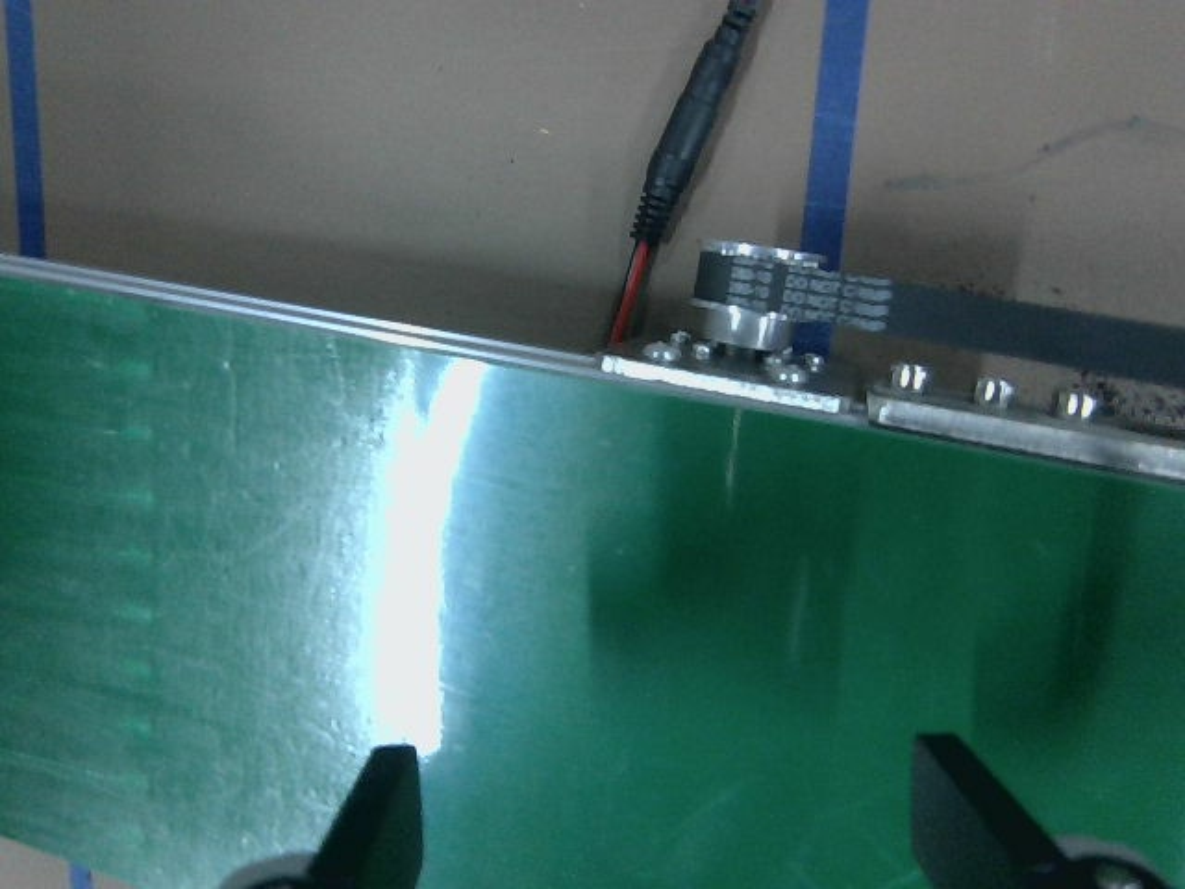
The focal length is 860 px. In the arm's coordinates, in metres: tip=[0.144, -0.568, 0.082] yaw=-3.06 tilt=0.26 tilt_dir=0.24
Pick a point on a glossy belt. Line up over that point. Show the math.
Glossy belt: at (741, 612)
Spot straight below the gripper: (675, 725)
Offset right in the image: about 0.014 m
Offset up in the image: about 0.025 m
Image right, in the arm's axes = (cos(yaw), sin(yaw)) = (cos(-3.06), sin(-3.06)) = (-0.997, -0.082)
Image up, in the arm's axes = (-sin(yaw), cos(yaw)) = (0.082, -0.997)
Move = offset right * image right + offset up * image up = 0.014 * (-0.997, -0.082) + 0.025 * (0.082, -0.997) = (-0.012, -0.026) m
Target = tip + move = (0.144, -0.568) + (-0.012, -0.026) = (0.132, -0.594) m
Distance to move = sqrt((-0.012)^2 + (-0.026)^2) = 0.029 m
Lined up before the move (within 0.02 m)? 0.029 >= 0.02, so no
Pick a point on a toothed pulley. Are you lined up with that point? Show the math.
Toothed pulley: at (747, 328)
Spot straight below the gripper: (675, 725)
Offset right in the image: about 0.013 m
Offset up in the image: about 0.079 m
Image right, in the arm's axes = (cos(yaw), sin(yaw)) = (cos(-3.06), sin(-3.06)) = (-0.997, -0.082)
Image up, in the arm's axes = (-sin(yaw), cos(yaw)) = (0.082, -0.997)
Move = offset right * image right + offset up * image up = 0.013 * (-0.997, -0.082) + 0.079 * (0.082, -0.997) = (-0.006, -0.080) m
Target = tip + move = (0.144, -0.568) + (-0.006, -0.080) = (0.138, -0.648) m
Distance to move = sqrt((-0.006)^2 + (-0.080)^2) = 0.080 m
Lined up (within 0.02 m)? 0.080 >= 0.02, so no
